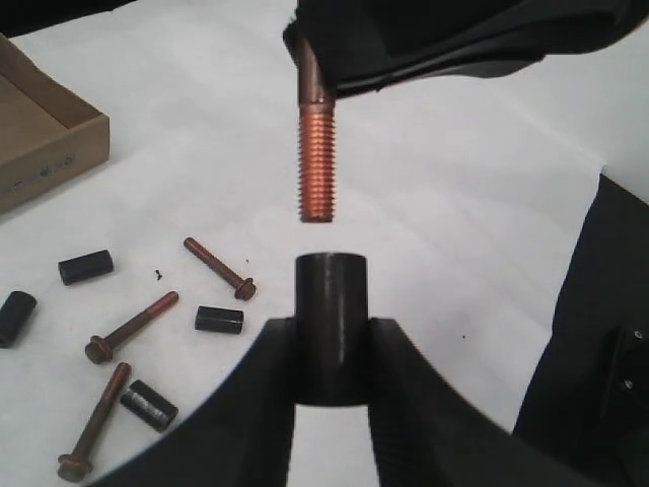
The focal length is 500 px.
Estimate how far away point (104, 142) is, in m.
0.424
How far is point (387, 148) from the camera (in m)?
0.588
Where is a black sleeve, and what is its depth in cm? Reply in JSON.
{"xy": [333, 327], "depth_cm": 11.2}
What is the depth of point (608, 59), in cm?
65.2
